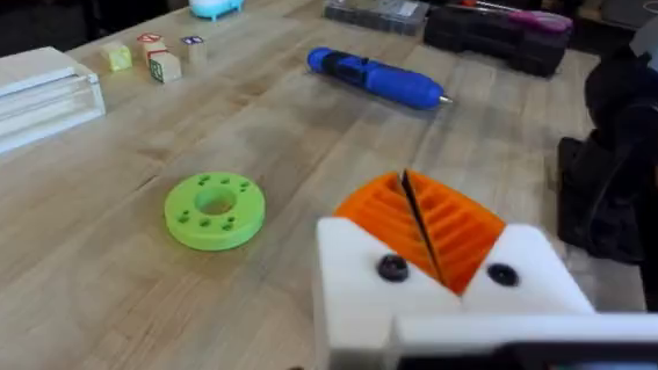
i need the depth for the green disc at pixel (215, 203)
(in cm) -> 40.0 cm
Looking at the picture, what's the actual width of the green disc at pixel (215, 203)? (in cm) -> 8.5 cm
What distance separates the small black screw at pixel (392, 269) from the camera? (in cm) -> 11.1 cm
